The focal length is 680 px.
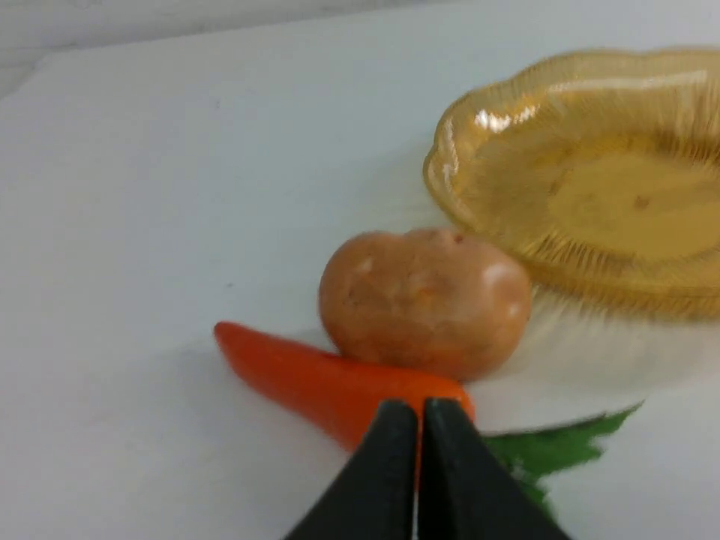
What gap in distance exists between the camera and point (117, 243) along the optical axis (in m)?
0.43

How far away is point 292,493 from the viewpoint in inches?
10.54

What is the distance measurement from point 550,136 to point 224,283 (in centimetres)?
22.9

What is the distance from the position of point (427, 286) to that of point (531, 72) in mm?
245

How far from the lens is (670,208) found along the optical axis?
37.7cm

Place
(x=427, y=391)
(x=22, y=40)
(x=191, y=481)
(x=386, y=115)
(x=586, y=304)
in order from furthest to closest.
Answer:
(x=22, y=40)
(x=386, y=115)
(x=586, y=304)
(x=191, y=481)
(x=427, y=391)

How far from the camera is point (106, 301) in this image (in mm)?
385

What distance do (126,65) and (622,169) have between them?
499 mm

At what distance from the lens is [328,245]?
40.0cm

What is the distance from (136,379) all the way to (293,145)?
9.25 inches

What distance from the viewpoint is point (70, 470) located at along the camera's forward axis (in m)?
0.29

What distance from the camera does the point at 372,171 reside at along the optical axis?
462mm

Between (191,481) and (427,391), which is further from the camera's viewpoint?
(191,481)

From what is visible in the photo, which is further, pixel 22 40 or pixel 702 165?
pixel 22 40

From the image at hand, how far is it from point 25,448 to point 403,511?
0.28 m

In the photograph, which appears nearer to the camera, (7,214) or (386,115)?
(7,214)

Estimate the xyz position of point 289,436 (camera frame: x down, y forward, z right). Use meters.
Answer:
(0.071, 0.290, -0.030)

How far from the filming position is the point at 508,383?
0.30m

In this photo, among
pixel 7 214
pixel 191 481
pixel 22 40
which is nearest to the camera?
pixel 191 481

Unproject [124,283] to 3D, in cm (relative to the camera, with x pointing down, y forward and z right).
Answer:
(0.8, 39.6, -13.3)

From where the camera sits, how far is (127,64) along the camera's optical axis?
68.9 cm

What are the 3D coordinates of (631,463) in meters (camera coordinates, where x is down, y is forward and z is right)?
(0.075, 0.256, 0.105)
